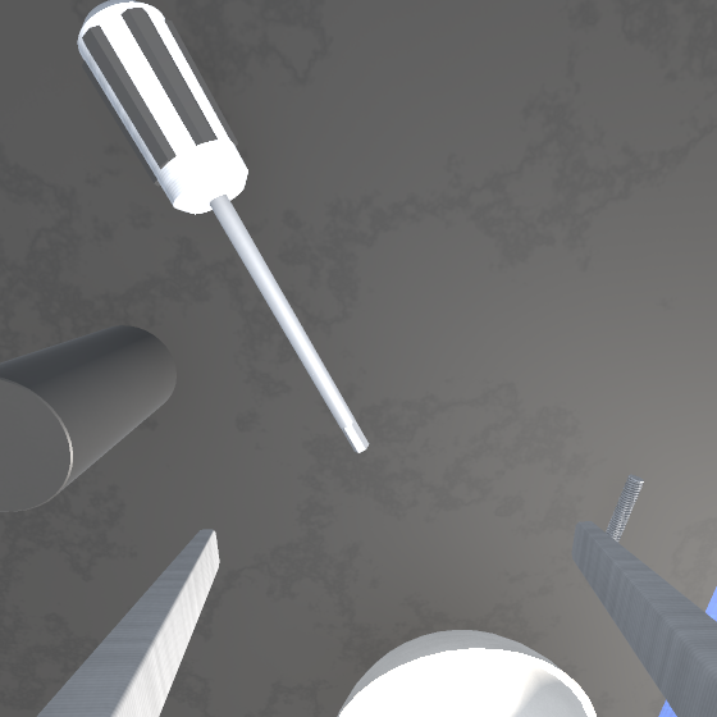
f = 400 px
Checking: how far is the bolt near x=624, y=507 from my camera right now, in centimetres? No need to be exact. 14 cm.
Estimate how far from the lens the spot at pixel x=383, y=479 is. Report lengths in centimetres. No need to be exact. 15 cm.
What's the distance from my viewpoint to the spot at pixel x=653, y=164, in centimetres? No need to be exact. 12 cm.
how much further back is the spot at pixel x=291, y=172 compared to the cylinder near x=74, y=407
Report lengths in centimetres. No need to be exact. 3 cm.
I want to know how far the screwdriver near x=187, y=147 is from the camera. Report lengths in centimetres. No need to be exact. 9 cm.
